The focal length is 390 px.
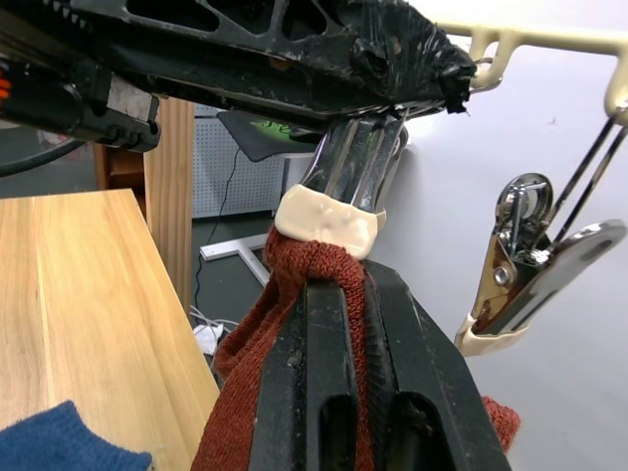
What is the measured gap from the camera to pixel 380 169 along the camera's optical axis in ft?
0.290

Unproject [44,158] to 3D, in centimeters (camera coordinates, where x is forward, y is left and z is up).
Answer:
(15.8, 11.2, 3.2)

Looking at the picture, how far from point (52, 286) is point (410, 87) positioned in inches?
14.24

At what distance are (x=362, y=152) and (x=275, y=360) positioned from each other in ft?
0.161

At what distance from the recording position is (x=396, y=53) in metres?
0.084

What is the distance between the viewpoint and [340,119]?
0.297 feet

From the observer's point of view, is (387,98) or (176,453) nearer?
(387,98)

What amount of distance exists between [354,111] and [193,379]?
26.6 centimetres

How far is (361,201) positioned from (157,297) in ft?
1.014

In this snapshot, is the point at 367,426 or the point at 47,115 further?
the point at 47,115

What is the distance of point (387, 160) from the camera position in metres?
0.090

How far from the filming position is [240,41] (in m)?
0.080

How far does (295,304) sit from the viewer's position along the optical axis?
0.259 feet

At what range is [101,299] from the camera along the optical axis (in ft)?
1.097

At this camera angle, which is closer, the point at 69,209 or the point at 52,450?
the point at 52,450

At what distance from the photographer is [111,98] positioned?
0.100m

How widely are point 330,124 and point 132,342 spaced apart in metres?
0.283

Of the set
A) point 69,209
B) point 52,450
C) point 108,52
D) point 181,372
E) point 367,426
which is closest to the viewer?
point 367,426

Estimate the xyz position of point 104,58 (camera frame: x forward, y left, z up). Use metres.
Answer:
(0.089, 0.049, 0.042)

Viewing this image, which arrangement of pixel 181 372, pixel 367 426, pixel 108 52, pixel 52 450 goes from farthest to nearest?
pixel 181 372
pixel 52 450
pixel 108 52
pixel 367 426

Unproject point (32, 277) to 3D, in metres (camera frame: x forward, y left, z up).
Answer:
(0.340, 0.251, -0.038)

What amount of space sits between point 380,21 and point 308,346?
67 mm

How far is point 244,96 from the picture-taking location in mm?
91
